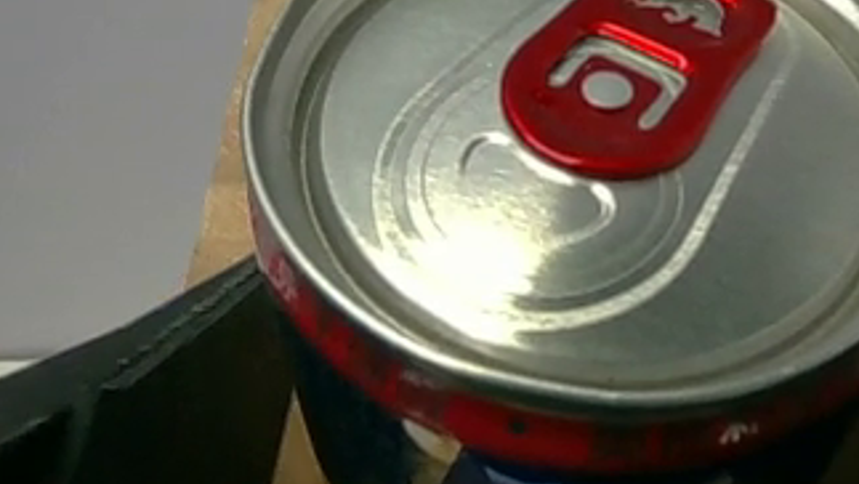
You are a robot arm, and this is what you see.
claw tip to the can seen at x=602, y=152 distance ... 61 mm
